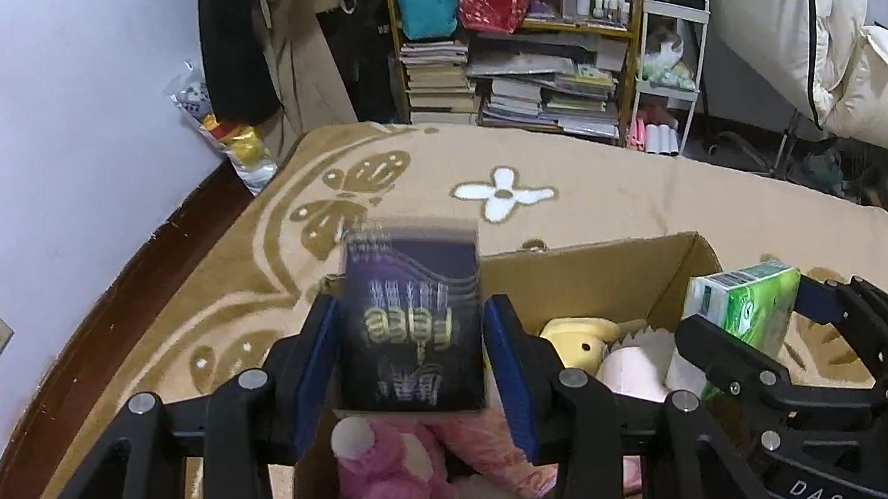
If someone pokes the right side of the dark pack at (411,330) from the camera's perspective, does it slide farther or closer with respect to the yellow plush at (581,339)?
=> farther
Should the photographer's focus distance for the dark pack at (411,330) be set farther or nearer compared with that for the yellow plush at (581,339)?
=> nearer
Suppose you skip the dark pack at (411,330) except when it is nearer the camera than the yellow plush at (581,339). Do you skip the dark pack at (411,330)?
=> no
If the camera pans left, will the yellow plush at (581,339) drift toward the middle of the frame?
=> no
